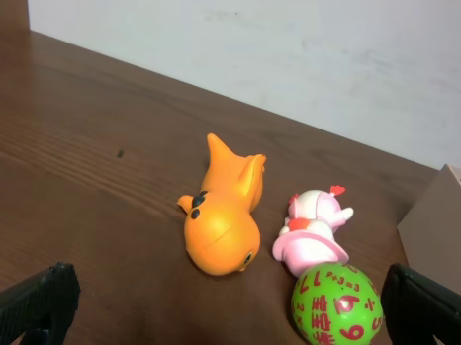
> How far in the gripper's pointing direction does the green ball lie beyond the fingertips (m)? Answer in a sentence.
Along the gripper's pointing direction, the green ball lies ahead of the fingertips by 0.088 m.
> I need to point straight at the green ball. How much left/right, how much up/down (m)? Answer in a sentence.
The gripper is lined up with the green ball once it moves 0.078 m to the right and 0.109 m down.
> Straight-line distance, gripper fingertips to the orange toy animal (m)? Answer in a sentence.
From the fingertips, the distance to the orange toy animal comes to 0.158 m.
